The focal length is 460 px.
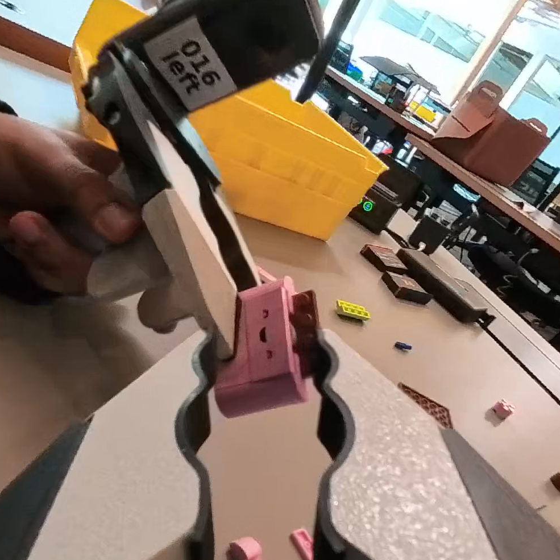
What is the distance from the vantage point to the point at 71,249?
21.9 centimetres

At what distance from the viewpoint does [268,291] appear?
0.166m

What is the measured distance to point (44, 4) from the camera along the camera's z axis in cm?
76.1

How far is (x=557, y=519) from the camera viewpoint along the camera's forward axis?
0.307m

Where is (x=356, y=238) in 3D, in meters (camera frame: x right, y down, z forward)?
(0.103, -0.045, 0.644)

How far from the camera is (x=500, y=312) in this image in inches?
27.52

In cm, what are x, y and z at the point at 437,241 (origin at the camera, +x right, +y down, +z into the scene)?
(24.9, -4.7, 75.8)

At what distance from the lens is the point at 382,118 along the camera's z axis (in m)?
2.664

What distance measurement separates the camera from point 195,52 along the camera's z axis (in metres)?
0.244

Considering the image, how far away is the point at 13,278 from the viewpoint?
24.1cm

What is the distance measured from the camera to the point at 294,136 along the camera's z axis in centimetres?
46.4
